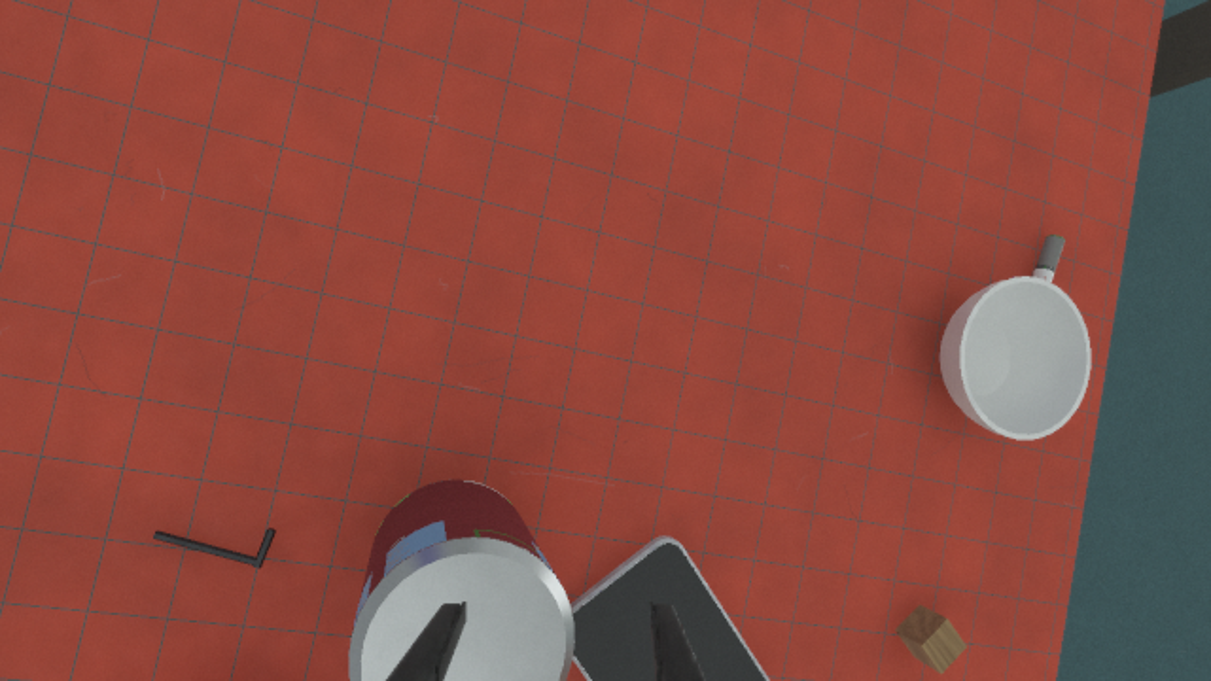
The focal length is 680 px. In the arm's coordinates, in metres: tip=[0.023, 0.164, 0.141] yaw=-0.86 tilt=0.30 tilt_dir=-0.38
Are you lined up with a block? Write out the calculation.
Block: at (931, 638)
Going straight down, the gripper lands at: (477, 457)
Offset right in the picture ≈ 0.247 m
Offset up in the picture ≈ -0.107 m
Picture right, in the arm's axes = (cos(yaw), sin(yaw)) = (cos(-0.86), sin(-0.86)) = (0.652, -0.758)
Picture up, in the arm's axes = (-sin(yaw), cos(yaw)) = (0.758, 0.652)
Move = offset right · picture right + offset up · picture up = 0.247 · (0.652, -0.758) + (-0.107) · (0.758, 0.652) = (0.080, -0.257) m
New position = tip + move = (0.023, 0.164) + (0.080, -0.257) = (0.103, -0.093) m
Length of the move = √(0.080² + (-0.257)²) = 0.269 m
Lined up (within 0.02 m)? 0.269 ≥ 0.02, so no
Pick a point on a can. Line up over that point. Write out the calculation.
Can: at (472, 566)
Going straight down, the gripper lands at: (477, 457)
Offset right in the picture ≈ -0.011 m
Offset up in the picture ≈ -0.019 m
Picture right, in the arm's axes = (cos(yaw), sin(yaw)) = (cos(-0.86), sin(-0.86)) = (0.652, -0.758)
Picture up, in the arm's axes = (-sin(yaw), cos(yaw)) = (0.758, 0.652)
Move = offset right · picture right + offset up · picture up = -0.011 · (0.652, -0.758) + (-0.019) · (0.758, 0.652) = (-0.022, -0.004) m
New position = tip + move = (0.023, 0.164) + (-0.022, -0.004) = (0.001, 0.160) m
Length of the move = √((-0.022)² + (-0.004)²) = 0.022 m
Lined up before the move (within 0.02 m)? 0.022 ≥ 0.02, so no
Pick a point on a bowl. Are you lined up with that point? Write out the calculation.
Bowl: at (1017, 358)
Going straight down, the gripper lands at: (477, 457)
Offset right in the picture ≈ 0.322 m
Offset up in the picture ≈ 0.047 m
Picture right, in the arm's axes = (cos(yaw), sin(yaw)) = (cos(-0.86), sin(-0.86)) = (0.652, -0.758)
Picture up, in the arm's axes = (-sin(yaw), cos(yaw)) = (0.758, 0.652)
Move = offset right · picture right + offset up · picture up = 0.322 · (0.652, -0.758) + 0.047 · (0.758, 0.652) = (0.246, -0.213) m
New position = tip + move = (0.023, 0.164) + (0.246, -0.213) = (0.269, -0.049) m
Length of the move = √(0.246² + (-0.213)²) = 0.325 m
Lined up (within 0.02 m)? 0.325 ≥ 0.02, so no
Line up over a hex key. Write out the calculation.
Hex key: at (220, 551)
Going straight down, the gripper lands at: (477, 457)
Offset right in the picture ≈ -0.111 m
Offset up in the picture ≈ -0.037 m
Picture right, in the arm's axes = (cos(yaw), sin(yaw)) = (cos(-0.86), sin(-0.86)) = (0.652, -0.758)
Picture up, in the arm's axes = (-sin(yaw), cos(yaw)) = (0.758, 0.652)
Move = offset right · picture right + offset up · picture up = -0.111 · (0.652, -0.758) + (-0.037) · (0.758, 0.652) = (-0.100, 0.060) m
New position = tip + move = (0.023, 0.164) + (-0.100, 0.060) = (-0.077, 0.224) m
Length of the move = √((-0.100)² + 0.060²) = 0.117 m
Lined up before the move (within 0.02 m)? 0.117 ≥ 0.02, so no
